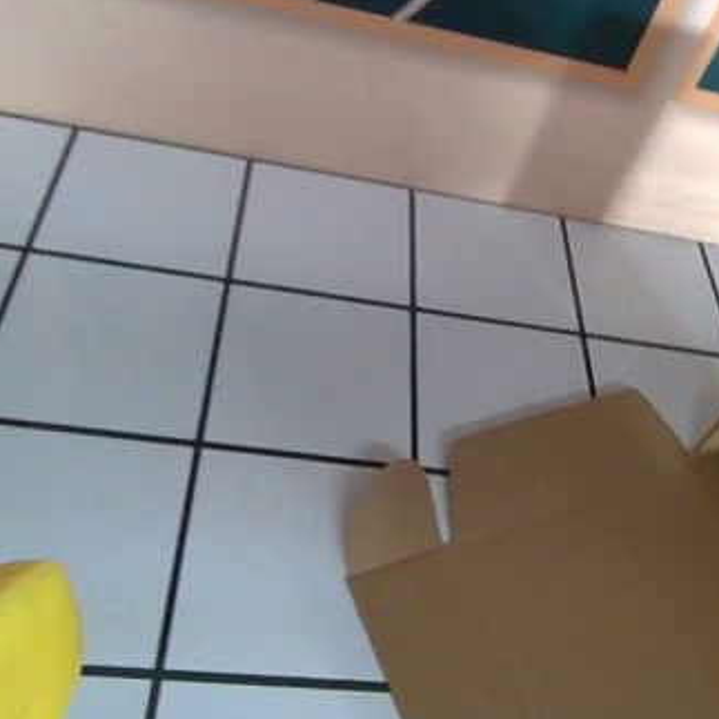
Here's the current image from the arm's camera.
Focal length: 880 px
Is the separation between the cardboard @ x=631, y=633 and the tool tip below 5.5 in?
No
